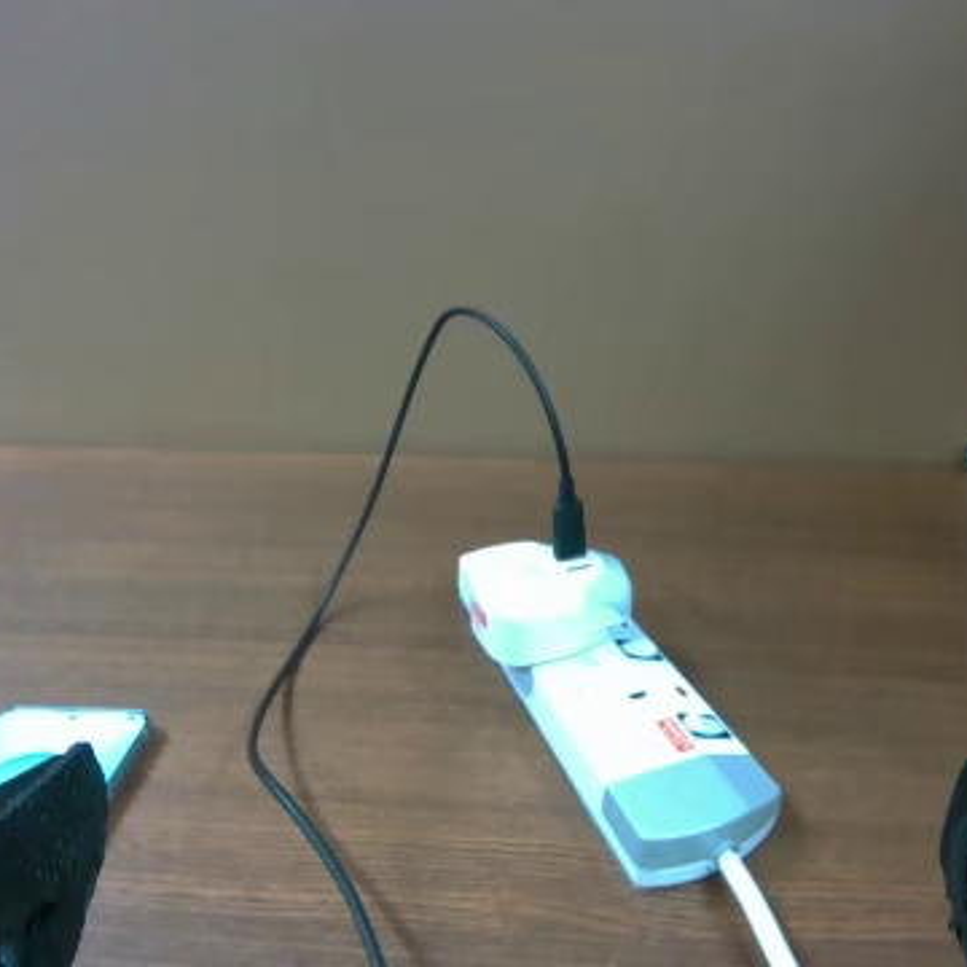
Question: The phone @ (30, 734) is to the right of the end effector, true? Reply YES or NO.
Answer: NO

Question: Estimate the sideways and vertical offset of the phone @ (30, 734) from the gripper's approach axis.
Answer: left by 8.2 inches, down by 6.8 inches

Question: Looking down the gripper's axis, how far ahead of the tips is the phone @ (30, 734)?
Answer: about 8.3 inches

